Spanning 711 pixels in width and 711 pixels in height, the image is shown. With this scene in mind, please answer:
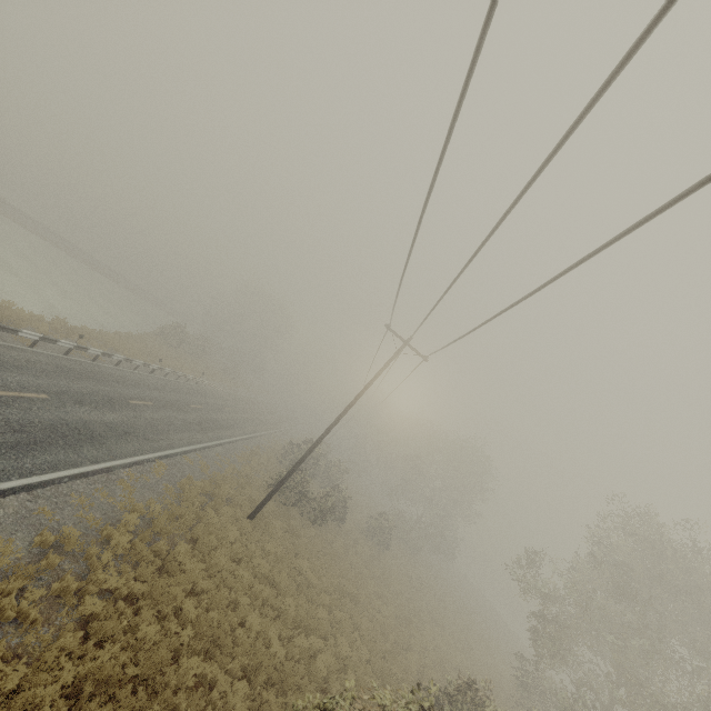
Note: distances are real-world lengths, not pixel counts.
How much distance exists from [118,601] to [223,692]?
11.2 ft

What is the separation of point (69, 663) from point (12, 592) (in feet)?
5.84

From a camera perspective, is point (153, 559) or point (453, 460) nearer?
point (153, 559)

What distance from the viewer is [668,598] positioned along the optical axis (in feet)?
51.5

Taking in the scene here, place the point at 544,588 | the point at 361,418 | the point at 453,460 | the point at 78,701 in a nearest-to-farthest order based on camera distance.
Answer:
the point at 78,701, the point at 544,588, the point at 453,460, the point at 361,418

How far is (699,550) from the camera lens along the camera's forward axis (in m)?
16.8

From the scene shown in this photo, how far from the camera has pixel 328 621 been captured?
1411cm

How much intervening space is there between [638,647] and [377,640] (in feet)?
37.8

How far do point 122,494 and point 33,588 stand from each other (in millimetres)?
5284

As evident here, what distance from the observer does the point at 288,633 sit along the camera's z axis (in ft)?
39.2

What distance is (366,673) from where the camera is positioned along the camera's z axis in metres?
12.7

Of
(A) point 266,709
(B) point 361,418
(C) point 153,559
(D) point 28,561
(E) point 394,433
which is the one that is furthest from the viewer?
(B) point 361,418

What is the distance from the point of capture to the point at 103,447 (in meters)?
13.3

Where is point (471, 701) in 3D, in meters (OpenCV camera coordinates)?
(3.93, 11.73, 12.05)

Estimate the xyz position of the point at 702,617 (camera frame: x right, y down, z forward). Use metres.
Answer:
(16.91, 12.74, 17.31)

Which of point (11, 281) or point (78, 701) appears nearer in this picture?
point (78, 701)

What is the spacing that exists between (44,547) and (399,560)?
2976cm

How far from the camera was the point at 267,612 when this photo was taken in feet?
39.9

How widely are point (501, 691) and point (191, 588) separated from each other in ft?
73.0

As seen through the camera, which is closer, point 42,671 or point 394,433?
point 42,671

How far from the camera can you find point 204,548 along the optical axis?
12750mm

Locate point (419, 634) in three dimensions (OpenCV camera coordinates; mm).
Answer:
(3481, 15228, 19375)
